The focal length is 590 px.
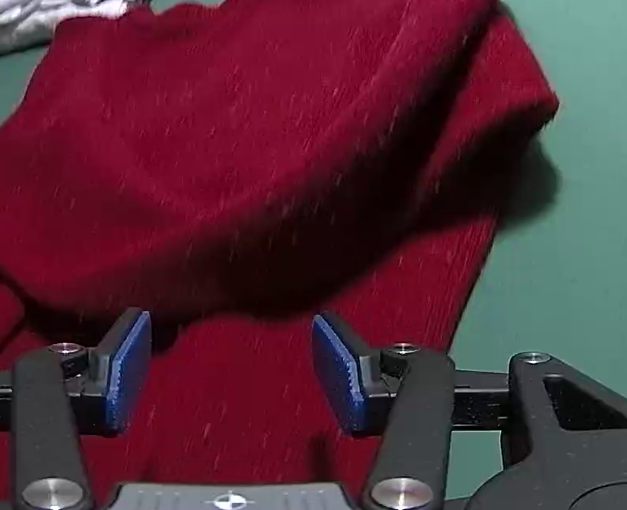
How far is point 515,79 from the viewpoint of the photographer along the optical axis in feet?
0.68

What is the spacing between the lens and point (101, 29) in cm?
40.9

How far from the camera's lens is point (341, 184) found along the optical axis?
0.654 ft

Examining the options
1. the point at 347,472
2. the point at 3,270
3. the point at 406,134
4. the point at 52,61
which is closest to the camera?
the point at 347,472

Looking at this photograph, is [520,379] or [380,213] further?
[380,213]

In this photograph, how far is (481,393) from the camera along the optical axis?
93 millimetres

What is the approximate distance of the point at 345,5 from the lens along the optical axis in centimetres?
35.2

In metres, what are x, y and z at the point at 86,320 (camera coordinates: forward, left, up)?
(0.238, 0.095, -0.030)

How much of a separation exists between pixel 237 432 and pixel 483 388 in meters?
0.12

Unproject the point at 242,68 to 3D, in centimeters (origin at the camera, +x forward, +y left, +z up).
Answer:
(34.0, 4.2, 11.1)

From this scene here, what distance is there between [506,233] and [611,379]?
73mm

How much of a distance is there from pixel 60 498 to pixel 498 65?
0.678ft

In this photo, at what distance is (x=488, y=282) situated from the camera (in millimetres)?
213

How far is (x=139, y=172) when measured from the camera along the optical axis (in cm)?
28.3

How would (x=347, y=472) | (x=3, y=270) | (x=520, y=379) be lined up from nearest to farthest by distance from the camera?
(x=520, y=379)
(x=347, y=472)
(x=3, y=270)

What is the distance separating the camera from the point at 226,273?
8.43 inches

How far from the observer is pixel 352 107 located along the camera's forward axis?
20.3 centimetres

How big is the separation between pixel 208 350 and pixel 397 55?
13.0cm

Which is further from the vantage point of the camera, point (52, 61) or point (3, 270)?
point (52, 61)

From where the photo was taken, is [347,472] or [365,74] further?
[365,74]

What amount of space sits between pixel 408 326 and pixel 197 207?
0.11m

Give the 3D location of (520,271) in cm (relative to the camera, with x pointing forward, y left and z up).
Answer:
(21.2, -7.7, -0.8)

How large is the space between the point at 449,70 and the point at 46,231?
207 millimetres
